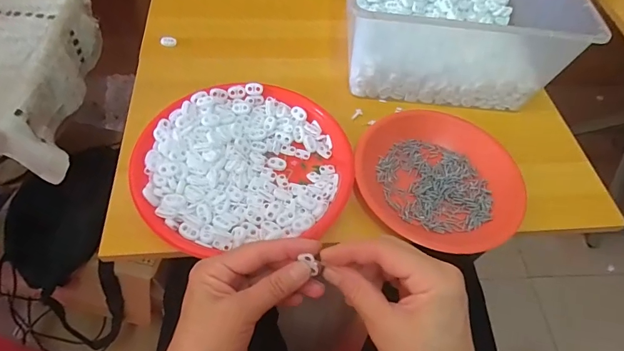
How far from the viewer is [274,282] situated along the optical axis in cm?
27.7

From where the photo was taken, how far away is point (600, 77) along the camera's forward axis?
1228 millimetres

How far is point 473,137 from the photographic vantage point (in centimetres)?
49.7

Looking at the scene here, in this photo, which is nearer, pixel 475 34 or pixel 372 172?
pixel 372 172

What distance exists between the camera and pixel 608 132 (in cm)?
104.1

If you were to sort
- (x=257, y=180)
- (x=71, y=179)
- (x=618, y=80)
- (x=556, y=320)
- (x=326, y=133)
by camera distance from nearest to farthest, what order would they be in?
(x=257, y=180) < (x=326, y=133) < (x=71, y=179) < (x=556, y=320) < (x=618, y=80)

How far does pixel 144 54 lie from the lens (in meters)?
0.543

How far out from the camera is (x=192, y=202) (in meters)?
0.412

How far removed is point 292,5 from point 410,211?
40.8 centimetres

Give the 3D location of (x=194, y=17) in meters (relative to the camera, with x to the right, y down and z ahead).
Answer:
(-0.178, -0.240, 0.603)

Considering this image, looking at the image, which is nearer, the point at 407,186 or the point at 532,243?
the point at 407,186

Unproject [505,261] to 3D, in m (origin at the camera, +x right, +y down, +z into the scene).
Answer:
(0.473, 0.210, 0.968)

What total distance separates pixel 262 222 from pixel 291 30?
368 millimetres

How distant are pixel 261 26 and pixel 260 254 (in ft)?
1.531

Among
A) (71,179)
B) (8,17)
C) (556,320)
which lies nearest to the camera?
(8,17)

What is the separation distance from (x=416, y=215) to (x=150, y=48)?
0.421 m

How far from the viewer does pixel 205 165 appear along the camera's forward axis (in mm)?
434

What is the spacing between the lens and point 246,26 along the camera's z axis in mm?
633

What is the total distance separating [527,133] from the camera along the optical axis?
542 millimetres

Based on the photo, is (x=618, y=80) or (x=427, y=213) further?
(x=618, y=80)

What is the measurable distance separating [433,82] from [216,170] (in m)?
0.302

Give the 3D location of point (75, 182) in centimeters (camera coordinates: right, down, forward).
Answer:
(-38.8, 1.2, 64.9)

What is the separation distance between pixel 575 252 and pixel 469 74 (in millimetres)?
717
